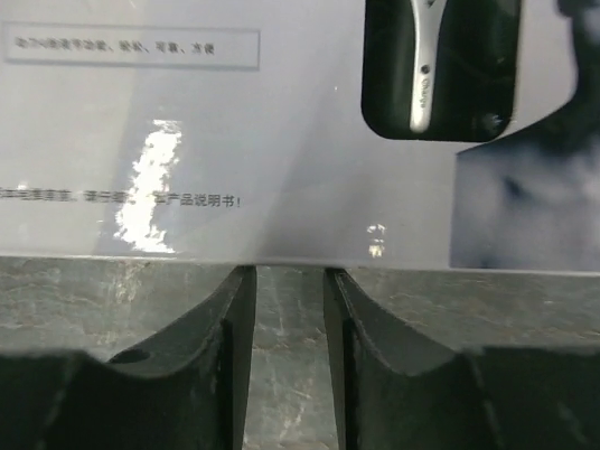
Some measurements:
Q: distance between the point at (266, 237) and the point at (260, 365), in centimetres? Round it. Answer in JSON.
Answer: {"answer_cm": 9}
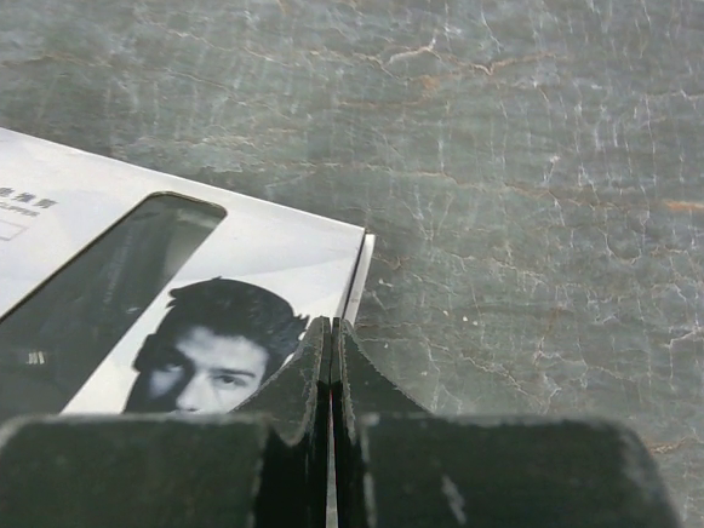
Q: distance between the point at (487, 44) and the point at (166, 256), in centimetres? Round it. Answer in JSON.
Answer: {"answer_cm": 28}
